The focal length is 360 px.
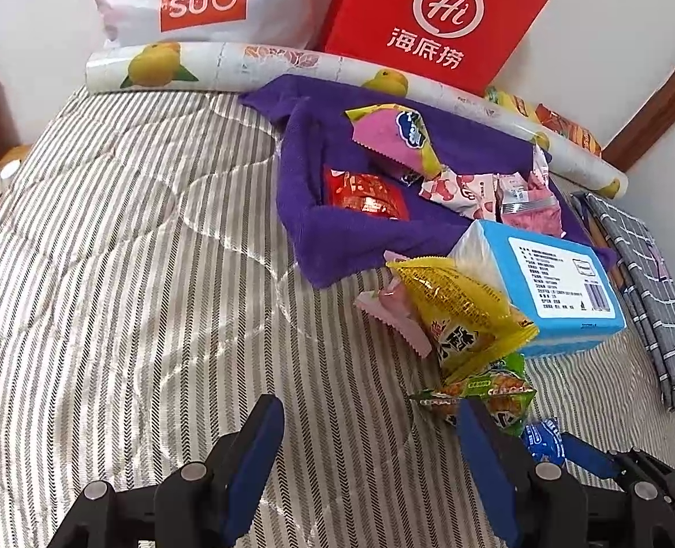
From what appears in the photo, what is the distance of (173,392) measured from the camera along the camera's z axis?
6.53 inches

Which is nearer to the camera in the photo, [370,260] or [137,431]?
[137,431]

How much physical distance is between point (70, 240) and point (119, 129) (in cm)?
13.2

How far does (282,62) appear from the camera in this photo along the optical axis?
31.1 centimetres

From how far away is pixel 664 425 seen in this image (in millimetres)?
260

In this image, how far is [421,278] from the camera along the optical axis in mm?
197

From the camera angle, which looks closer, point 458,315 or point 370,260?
point 458,315

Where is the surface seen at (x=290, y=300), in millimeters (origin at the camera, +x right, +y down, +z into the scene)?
(-29, 16, 219)

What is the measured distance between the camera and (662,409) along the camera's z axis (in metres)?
0.272

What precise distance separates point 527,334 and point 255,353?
155 mm

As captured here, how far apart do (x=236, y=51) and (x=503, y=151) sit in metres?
0.340

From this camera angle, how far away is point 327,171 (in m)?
0.268

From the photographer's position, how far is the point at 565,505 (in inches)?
2.03

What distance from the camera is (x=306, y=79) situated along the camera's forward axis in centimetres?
32.2

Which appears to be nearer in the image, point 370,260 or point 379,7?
point 370,260

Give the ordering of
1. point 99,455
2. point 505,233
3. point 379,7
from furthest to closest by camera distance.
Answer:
1. point 379,7
2. point 505,233
3. point 99,455

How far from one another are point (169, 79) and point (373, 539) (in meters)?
0.415

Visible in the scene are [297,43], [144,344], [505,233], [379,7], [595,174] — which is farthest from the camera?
[595,174]

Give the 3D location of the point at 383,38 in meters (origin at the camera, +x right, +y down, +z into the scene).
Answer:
(0.047, -0.283, 0.352)

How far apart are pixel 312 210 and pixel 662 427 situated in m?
0.456

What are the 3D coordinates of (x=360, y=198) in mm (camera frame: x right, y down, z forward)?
(16, -54, 251)

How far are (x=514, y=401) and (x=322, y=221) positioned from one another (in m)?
0.149

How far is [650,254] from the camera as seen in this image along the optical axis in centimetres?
43.8
